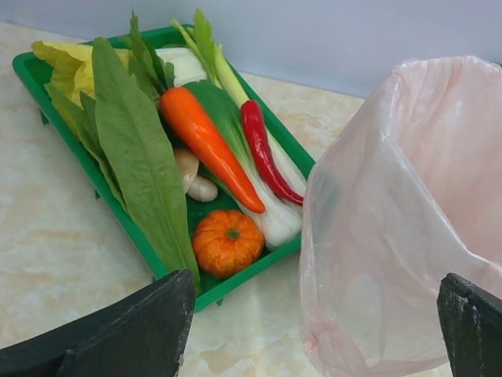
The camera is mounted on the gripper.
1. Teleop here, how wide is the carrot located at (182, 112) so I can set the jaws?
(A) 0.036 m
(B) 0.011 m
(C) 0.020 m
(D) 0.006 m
A
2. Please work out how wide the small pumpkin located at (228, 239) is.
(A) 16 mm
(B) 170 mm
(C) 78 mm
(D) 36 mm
C
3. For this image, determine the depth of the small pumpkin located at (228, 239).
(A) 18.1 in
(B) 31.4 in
A
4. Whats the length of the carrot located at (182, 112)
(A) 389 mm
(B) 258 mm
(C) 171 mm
C
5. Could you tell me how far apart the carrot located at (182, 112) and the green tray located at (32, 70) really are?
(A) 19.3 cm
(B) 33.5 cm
A
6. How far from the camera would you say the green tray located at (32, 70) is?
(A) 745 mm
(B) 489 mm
B
